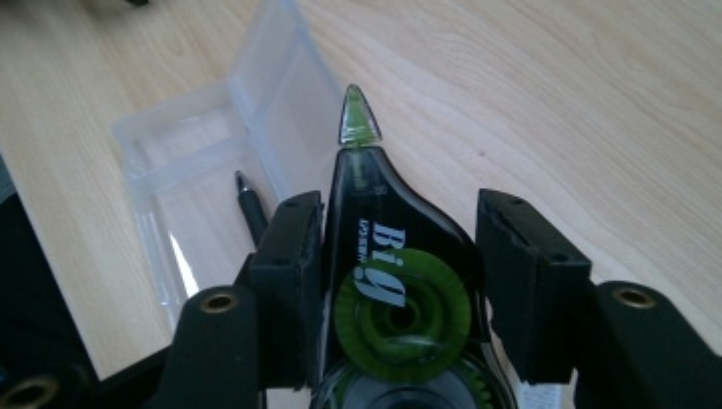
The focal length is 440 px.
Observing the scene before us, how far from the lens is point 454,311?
88 mm

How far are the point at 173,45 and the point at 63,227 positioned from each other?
139 millimetres

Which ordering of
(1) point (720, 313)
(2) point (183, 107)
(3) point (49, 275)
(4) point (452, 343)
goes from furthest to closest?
(3) point (49, 275), (2) point (183, 107), (1) point (720, 313), (4) point (452, 343)

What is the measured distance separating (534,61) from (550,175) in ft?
0.271

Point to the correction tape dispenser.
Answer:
[388,285]

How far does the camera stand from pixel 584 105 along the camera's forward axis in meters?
0.264

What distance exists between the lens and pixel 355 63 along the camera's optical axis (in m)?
0.283

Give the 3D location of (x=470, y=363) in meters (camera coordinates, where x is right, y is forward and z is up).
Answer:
(0.022, 0.087, -0.032)

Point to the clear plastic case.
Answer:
[231, 165]

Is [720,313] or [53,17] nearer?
[720,313]

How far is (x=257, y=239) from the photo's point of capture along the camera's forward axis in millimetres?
230

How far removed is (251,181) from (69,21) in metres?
0.196

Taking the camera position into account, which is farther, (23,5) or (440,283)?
(23,5)

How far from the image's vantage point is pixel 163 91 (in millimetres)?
281

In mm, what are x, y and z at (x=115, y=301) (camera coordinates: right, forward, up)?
(-129, 229, -51)

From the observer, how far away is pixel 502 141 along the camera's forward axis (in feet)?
0.841

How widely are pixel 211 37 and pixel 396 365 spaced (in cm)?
28.0

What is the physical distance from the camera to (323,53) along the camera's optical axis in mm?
288

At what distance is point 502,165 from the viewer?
250 millimetres
